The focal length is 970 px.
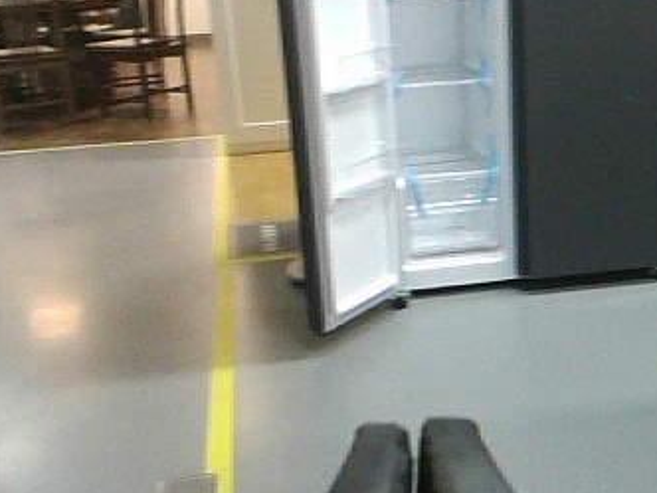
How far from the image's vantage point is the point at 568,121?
2.68 meters

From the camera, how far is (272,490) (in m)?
1.92

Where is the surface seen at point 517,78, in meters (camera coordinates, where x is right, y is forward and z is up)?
(0.523, 2.668, 0.467)

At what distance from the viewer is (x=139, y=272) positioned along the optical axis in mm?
3334

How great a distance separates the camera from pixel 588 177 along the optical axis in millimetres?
2727

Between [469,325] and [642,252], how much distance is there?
23.74 inches

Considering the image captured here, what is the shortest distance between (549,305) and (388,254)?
18.56 inches

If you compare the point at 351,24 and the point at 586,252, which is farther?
the point at 586,252

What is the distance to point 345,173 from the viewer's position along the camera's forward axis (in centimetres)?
247.6

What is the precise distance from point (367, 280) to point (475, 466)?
2540 mm

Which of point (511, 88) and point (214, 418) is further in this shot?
point (511, 88)

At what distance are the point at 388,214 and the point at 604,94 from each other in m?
0.69

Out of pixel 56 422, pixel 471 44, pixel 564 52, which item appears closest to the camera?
pixel 56 422

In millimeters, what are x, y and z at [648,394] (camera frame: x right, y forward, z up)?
(713, 2140, -332)

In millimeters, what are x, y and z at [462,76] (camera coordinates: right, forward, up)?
(432, 3132, 552)

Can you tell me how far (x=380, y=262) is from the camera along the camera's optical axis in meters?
2.69

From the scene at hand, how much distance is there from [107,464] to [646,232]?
5.322 ft

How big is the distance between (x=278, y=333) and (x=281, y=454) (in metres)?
0.66

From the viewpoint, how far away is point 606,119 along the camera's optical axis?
8.814 ft

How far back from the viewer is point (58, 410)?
7.776 feet

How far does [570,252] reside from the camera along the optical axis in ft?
9.15

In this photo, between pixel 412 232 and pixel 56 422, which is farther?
pixel 412 232

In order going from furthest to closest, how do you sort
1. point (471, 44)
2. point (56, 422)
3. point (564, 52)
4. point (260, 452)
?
point (471, 44)
point (564, 52)
point (56, 422)
point (260, 452)
